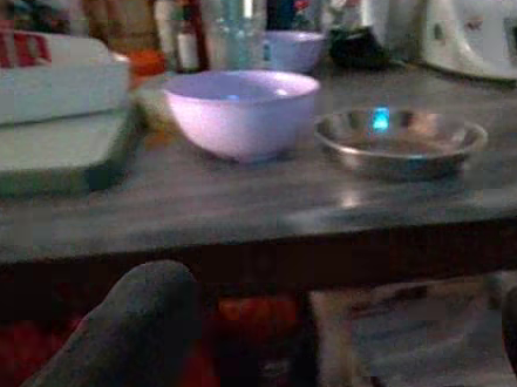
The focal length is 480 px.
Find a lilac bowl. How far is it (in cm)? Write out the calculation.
Position in the image: (245, 116)
Opposite edges: (174, 116), (313, 116)
Apparent span = 313 - 174 = 139 px
True span ≈ 12.3 cm
Depth = focal length · true span / apparent span = 480 · 12.3 / 139 = 42.5 cm
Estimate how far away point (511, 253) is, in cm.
41.2
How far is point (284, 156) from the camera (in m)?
0.45
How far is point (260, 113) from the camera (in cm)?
39.4
